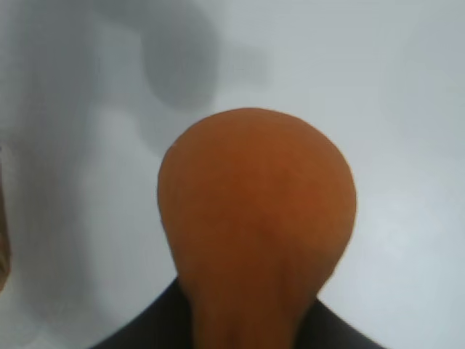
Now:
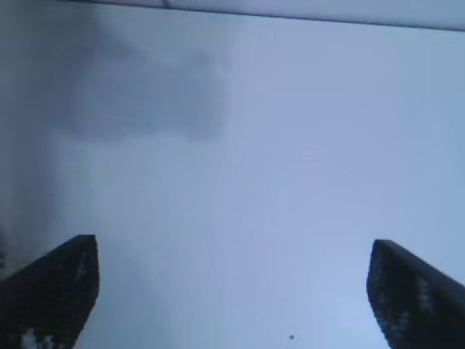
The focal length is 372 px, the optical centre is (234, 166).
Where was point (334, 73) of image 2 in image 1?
out of view
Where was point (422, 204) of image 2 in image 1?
out of view
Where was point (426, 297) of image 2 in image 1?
on the gripper
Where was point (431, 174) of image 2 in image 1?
out of view
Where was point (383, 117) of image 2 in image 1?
out of view
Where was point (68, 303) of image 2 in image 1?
on the gripper
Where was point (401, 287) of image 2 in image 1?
on the gripper
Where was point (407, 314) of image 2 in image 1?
on the gripper
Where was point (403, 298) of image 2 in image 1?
on the gripper
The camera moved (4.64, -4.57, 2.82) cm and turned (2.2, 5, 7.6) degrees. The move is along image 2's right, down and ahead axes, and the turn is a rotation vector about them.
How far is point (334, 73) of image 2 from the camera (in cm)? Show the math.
Same point in image 1: out of view, so can't triangulate
Depth ~ 28.5 cm
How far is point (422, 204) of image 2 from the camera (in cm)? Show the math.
Same point in image 1: out of view, so can't triangulate
Depth ~ 28.1 cm
